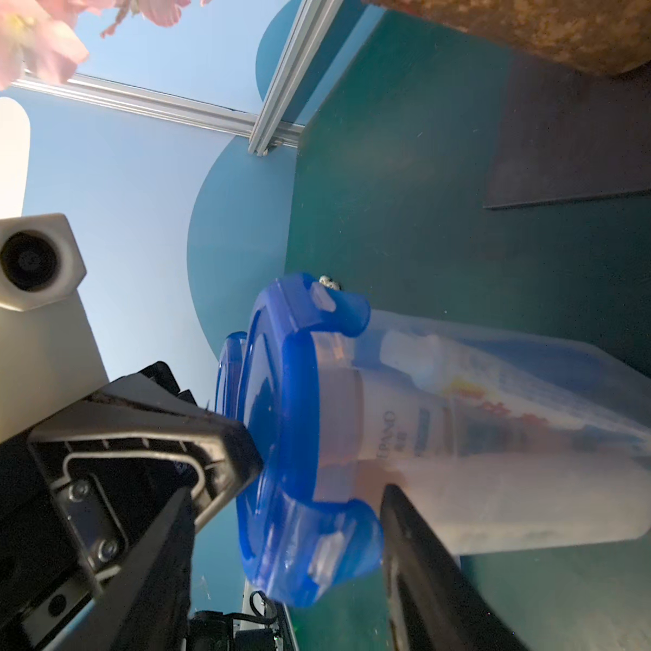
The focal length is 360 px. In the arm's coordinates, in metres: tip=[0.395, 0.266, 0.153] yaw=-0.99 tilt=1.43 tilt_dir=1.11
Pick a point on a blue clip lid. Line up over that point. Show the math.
Blue clip lid: pixel (281, 428)
Spot straight below the gripper: (474, 520)
Gap right in the image ≈ 0.011 m (measured parallel to the ground, though from here the point appears left of the landing spot)
Gap up in the image ≈ 0.018 m
Image right, in the arm's axes = (cos(yaw), sin(yaw)) = (cos(-0.99), sin(-0.99)) = (0.549, -0.836)
Image up, in the arm's axes = (-sin(yaw), cos(yaw)) = (0.836, 0.549)
Move = gap right × image right + gap up × image up = 0.011 × (0.549, -0.836) + 0.018 × (0.836, 0.549) = (0.021, 0.001) m
Goal = tip + move = (0.395, 0.266) + (0.021, 0.001) = (0.416, 0.267) m
Distance to move = √(0.021² + 0.001²) = 0.021 m
Lined up already (within 0.02 m)? 0.021 ≥ 0.02, so no
